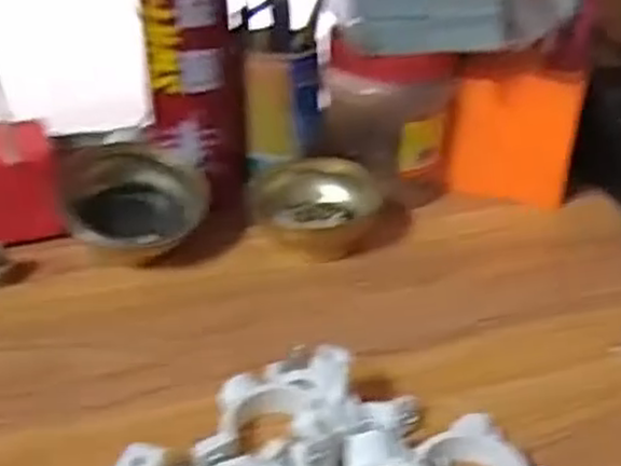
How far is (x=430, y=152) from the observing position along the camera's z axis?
0.625 meters

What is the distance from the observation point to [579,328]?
492mm

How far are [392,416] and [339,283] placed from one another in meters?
0.146

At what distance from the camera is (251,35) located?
588 millimetres

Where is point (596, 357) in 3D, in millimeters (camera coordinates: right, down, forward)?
(176, 77, 471)

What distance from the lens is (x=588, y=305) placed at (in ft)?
1.664

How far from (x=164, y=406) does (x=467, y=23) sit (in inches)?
13.34

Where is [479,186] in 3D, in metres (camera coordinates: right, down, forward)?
(0.137, -0.036, 0.638)

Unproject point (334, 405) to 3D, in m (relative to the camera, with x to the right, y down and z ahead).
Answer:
(0.013, 0.091, 0.410)

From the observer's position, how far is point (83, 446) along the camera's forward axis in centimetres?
44.2

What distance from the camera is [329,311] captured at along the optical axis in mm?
521

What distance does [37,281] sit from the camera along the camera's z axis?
0.567 metres

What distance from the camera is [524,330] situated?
1.630ft

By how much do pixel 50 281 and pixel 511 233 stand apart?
0.333 metres

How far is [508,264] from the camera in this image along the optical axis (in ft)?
1.800

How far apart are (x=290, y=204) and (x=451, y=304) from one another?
0.147 metres
